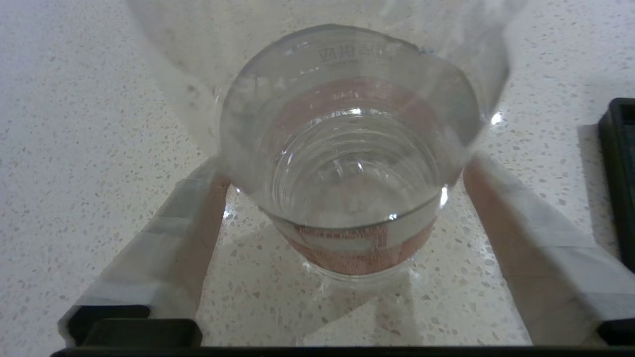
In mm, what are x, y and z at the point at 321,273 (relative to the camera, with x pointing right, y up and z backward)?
(3, -50, -182)

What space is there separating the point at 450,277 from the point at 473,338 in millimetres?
30

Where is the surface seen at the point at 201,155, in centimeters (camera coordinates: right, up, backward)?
(-8.1, 2.1, -23.1)

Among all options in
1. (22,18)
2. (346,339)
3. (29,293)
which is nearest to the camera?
(346,339)

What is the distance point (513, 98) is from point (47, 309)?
0.32 m

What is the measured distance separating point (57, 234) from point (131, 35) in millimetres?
197

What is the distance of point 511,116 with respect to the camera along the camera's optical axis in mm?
206

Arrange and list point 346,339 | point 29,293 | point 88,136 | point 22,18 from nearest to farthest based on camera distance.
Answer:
point 346,339
point 29,293
point 88,136
point 22,18

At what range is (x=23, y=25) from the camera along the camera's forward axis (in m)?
0.34

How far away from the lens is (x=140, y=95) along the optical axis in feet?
0.88

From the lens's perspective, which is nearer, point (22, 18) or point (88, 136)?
point (88, 136)

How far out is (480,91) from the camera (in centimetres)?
22.7

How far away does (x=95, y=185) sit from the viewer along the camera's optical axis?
0.23 m

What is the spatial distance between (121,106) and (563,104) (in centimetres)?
32.3

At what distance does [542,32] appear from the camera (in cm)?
23.1

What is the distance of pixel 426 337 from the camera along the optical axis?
0.16 m

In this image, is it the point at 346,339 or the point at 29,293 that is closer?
the point at 346,339

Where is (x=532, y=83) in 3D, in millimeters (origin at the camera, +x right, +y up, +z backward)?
(145, 68, -214)

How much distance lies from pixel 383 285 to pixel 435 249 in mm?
35

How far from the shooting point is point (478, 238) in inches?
6.96

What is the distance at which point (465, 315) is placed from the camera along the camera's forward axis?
0.530ft

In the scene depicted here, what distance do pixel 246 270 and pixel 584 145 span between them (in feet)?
0.70

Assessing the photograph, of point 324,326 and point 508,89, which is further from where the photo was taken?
point 508,89
